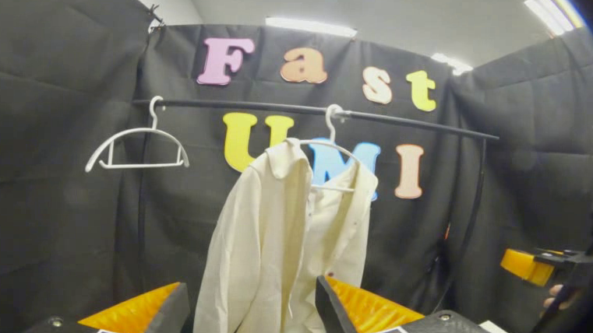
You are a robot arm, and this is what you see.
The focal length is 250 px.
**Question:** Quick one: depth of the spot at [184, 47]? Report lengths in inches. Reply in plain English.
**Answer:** The camera is separated from the spot at [184, 47] by 45.5 inches.

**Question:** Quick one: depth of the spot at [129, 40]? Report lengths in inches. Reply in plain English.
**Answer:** The camera is separated from the spot at [129, 40] by 37.8 inches.

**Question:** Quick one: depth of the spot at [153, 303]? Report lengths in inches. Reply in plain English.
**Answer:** The camera is separated from the spot at [153, 303] by 4.0 inches.

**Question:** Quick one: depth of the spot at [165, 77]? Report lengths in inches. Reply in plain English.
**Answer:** The camera is separated from the spot at [165, 77] by 44.6 inches.

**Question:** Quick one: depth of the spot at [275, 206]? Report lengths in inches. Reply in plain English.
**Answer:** The camera is separated from the spot at [275, 206] by 17.6 inches.

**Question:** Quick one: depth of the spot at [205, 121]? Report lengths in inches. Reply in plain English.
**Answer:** The camera is separated from the spot at [205, 121] by 44.8 inches.

